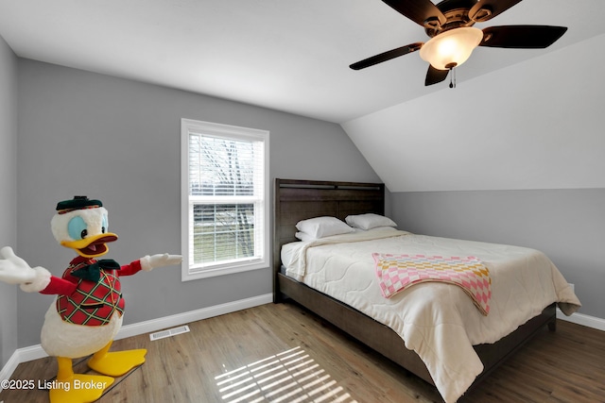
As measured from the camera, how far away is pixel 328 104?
3.08 m

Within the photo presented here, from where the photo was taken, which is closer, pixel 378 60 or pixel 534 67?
pixel 378 60

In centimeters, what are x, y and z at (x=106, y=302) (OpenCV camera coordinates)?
(-125, 65, 172)

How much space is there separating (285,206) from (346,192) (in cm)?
105

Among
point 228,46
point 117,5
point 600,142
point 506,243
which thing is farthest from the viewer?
point 506,243

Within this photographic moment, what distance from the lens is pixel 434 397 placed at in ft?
5.48

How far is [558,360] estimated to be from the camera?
207 centimetres

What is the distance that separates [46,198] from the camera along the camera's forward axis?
2119 millimetres

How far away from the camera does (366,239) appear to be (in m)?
3.13

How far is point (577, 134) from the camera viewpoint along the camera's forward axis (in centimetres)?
235

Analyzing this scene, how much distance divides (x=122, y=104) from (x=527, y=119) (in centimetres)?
367

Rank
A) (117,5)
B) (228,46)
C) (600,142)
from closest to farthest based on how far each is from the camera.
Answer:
1. (117,5)
2. (228,46)
3. (600,142)

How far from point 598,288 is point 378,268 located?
237 cm

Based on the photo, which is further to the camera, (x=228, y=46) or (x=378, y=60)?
(x=228, y=46)

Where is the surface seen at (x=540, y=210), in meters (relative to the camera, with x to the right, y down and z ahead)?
(2.56, 0.10, 2.91)

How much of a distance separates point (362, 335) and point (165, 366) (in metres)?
1.48

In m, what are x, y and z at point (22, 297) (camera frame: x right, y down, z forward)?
(-2.14, 0.74, 2.06)

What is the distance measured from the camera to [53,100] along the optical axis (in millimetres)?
2148

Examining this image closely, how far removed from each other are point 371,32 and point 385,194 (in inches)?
118

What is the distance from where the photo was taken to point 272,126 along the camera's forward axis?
3.23 m

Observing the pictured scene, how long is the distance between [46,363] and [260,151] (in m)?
2.58

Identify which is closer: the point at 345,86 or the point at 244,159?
the point at 345,86

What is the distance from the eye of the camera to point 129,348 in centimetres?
222
